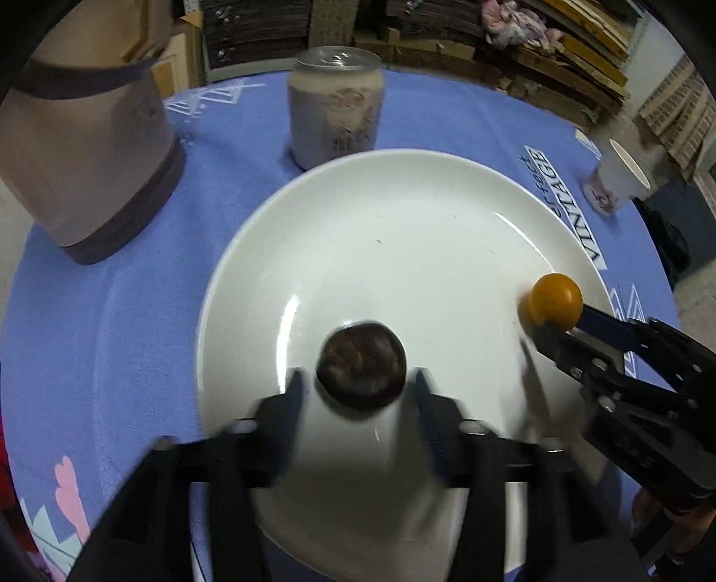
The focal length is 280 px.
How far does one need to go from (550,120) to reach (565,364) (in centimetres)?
44.9

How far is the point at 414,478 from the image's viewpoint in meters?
0.12

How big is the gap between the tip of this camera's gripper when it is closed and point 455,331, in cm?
6.0

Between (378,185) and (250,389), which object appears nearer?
(250,389)

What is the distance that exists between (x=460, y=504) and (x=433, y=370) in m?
0.08

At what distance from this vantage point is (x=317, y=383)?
12.9cm

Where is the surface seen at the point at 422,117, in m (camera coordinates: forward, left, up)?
(0.234, -0.066, 0.196)

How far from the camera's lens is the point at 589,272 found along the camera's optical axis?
149mm

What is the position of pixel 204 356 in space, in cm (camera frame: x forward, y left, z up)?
(10.2, 6.5, -2.2)

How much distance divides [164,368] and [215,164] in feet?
0.55

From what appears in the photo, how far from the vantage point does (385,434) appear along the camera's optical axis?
124 millimetres

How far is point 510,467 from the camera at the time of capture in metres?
0.06

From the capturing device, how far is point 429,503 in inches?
4.38

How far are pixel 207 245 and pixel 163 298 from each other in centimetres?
4.6

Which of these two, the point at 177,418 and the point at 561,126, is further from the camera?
the point at 561,126

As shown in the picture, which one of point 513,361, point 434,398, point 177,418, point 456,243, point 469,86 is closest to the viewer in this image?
point 434,398

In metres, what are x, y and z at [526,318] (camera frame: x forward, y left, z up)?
(0.156, -0.109, -0.009)

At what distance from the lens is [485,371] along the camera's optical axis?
14.1 centimetres

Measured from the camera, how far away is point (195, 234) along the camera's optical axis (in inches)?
6.35

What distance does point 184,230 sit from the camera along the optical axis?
0.533 ft

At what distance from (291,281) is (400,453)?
10.4cm

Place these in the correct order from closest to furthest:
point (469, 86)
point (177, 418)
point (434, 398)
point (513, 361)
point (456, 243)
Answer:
point (434, 398), point (177, 418), point (513, 361), point (456, 243), point (469, 86)

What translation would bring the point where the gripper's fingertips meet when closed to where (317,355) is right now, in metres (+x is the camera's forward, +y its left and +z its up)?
(0.003, 0.020, 0.010)

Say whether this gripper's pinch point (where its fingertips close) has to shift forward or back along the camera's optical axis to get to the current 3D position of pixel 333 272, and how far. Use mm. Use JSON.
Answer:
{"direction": "forward", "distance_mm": 20}

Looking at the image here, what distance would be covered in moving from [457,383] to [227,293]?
0.12 meters

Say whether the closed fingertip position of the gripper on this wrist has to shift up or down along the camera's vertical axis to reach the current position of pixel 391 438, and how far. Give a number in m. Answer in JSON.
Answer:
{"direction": "down", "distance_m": 0.031}
